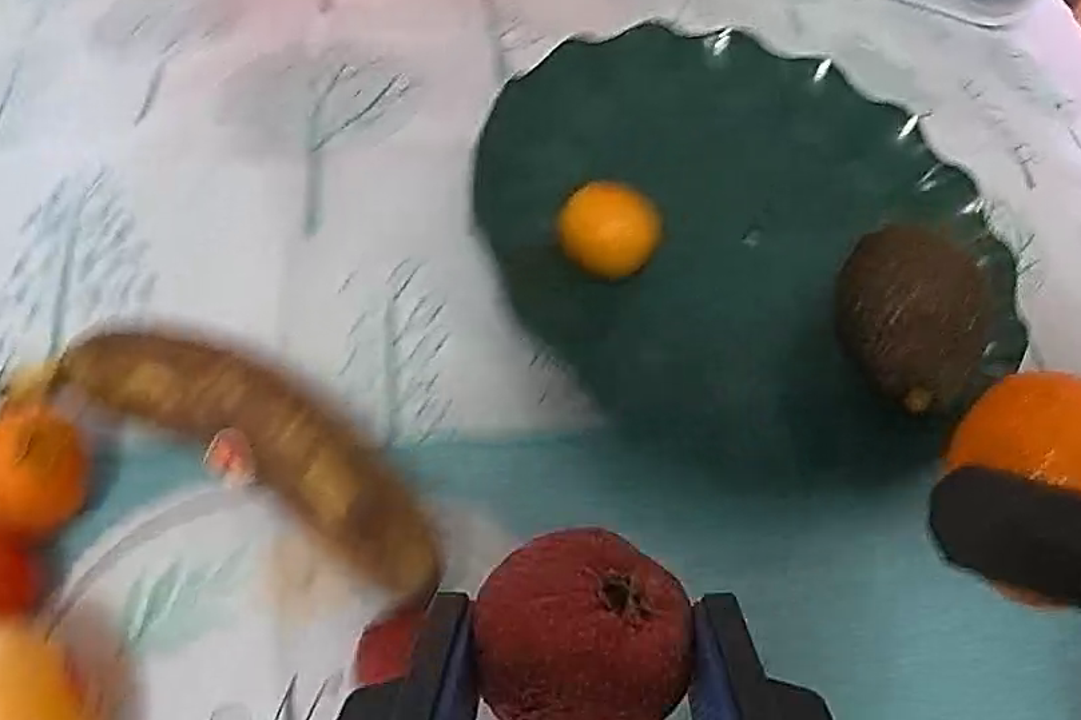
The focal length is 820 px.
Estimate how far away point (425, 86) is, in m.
0.355
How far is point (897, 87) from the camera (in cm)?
42.9
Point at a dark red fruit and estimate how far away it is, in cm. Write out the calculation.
Location: (584, 637)
Edges: (475, 639), (692, 639)
Apparent size = 692 - 475 = 217 px
True size ≈ 3.0 cm
Depth = focal length * true size / apparent size = 820 * 3.0 / 217 = 11.3 cm
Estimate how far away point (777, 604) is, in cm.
26.6
